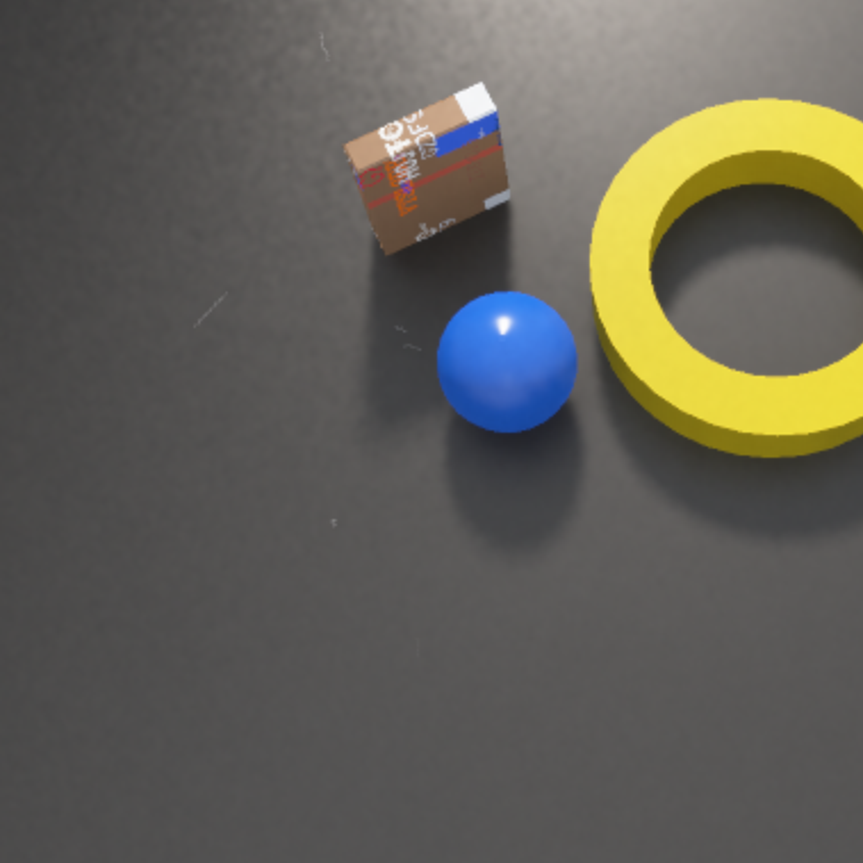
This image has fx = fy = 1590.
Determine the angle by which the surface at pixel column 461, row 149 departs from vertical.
0 deg
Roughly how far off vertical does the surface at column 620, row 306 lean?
90 deg
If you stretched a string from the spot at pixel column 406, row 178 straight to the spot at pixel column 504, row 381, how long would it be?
7.0 cm
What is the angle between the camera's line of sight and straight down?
18 deg
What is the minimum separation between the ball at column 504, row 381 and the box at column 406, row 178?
3.7 cm
